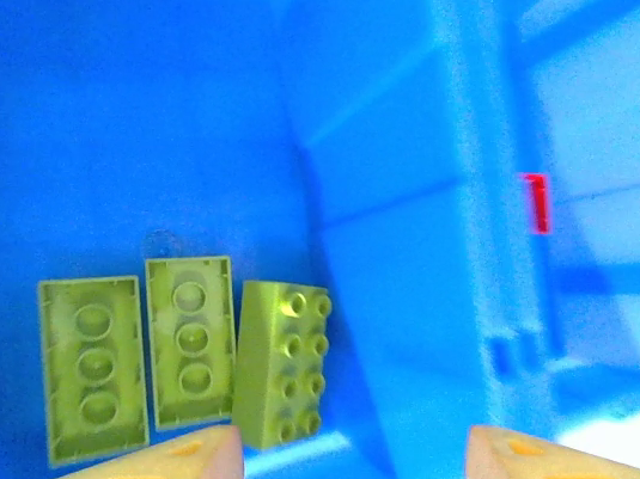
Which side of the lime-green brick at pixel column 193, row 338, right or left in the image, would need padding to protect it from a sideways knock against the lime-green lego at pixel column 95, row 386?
left

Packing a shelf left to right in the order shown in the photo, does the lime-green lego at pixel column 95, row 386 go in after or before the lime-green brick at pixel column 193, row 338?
before

